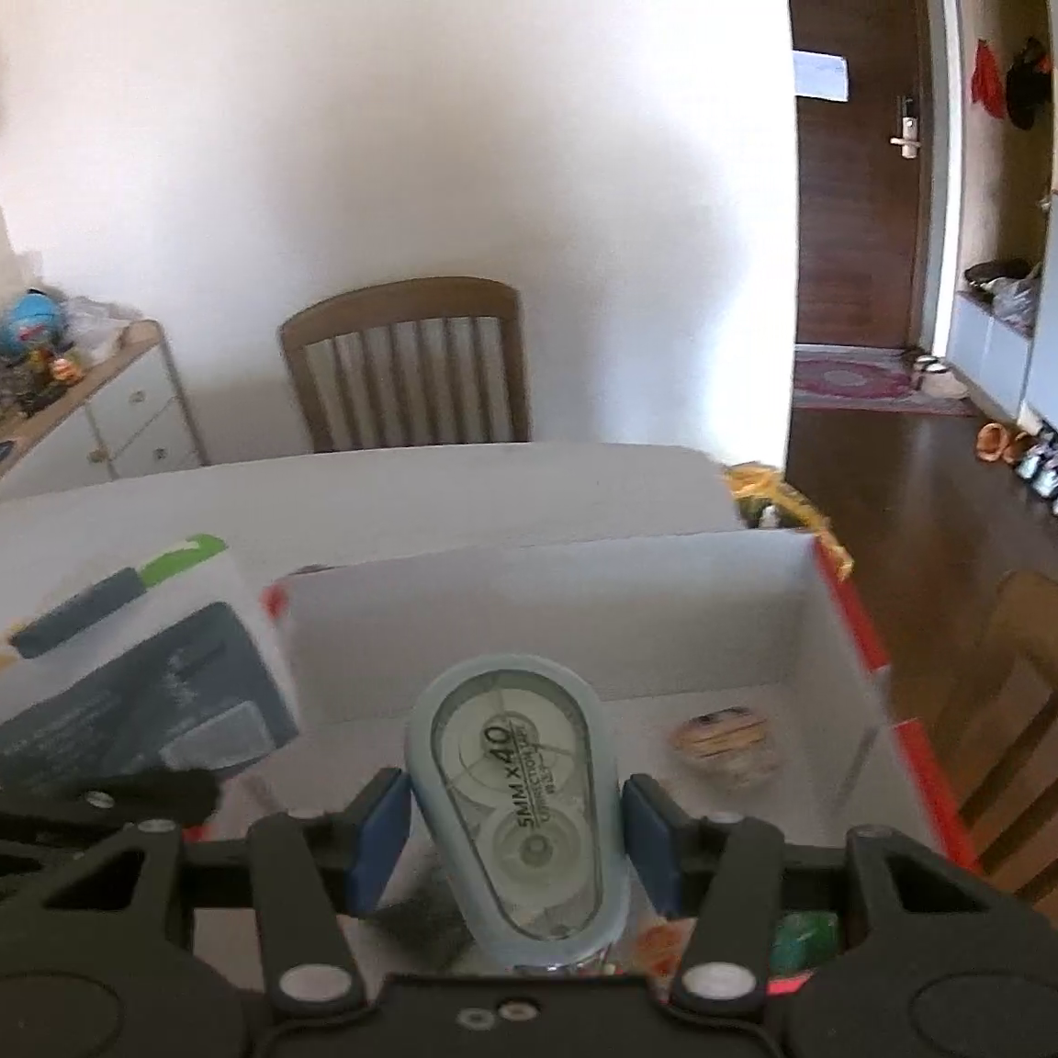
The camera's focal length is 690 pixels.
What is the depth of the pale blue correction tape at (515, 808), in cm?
12.7
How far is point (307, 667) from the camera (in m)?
0.339
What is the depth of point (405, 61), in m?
0.804
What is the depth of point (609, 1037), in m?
0.051
